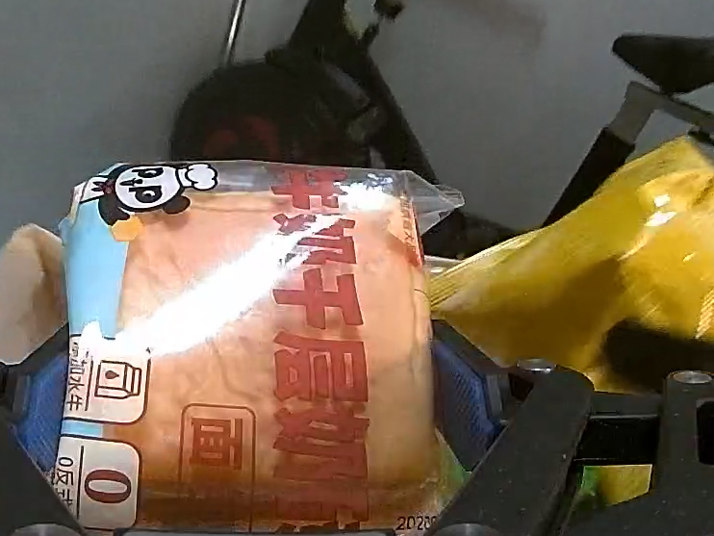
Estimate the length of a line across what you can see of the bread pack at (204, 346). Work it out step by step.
True size ≈ 6.8 cm
Opposite edges: (72, 341), (430, 355)
Apparent size = √((430 − 72)² + (355 − 341)²) = 358 px
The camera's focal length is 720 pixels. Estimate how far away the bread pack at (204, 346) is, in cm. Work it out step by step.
Depth = focal length × true size ÷ apparent size = 720 × 6.8 ÷ 358 = 13.7 cm
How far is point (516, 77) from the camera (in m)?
1.363
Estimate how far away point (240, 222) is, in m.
0.148
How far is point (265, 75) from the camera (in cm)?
138.1
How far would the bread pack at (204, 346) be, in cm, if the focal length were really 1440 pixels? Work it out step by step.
Depth = focal length × true size ÷ apparent size = 1440 × 6.8 ÷ 358 = 27.4 cm
